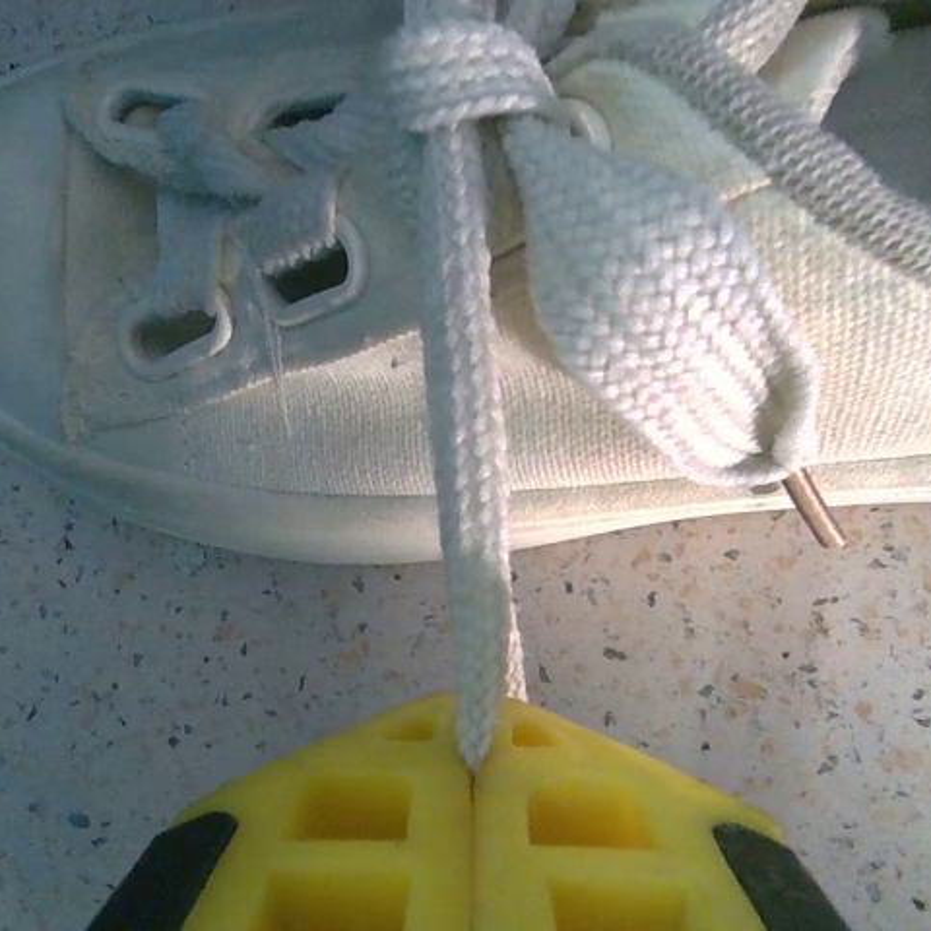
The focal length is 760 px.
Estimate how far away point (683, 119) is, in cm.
6.6
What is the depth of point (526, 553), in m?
0.151
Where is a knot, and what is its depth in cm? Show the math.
Pixel: (452, 72)
Edge pixels: (387, 81), (542, 68)
Size in the image = √((542 - 387)² + (81 - 68)²) = 156 px
Actual size ≈ 1.4 cm
Depth = focal length × actual size / size in the image = 760 × 1.4 / 156 = 6.8 cm
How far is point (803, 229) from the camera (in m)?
0.066
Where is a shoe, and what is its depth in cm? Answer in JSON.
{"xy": [160, 270], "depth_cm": 11.4}
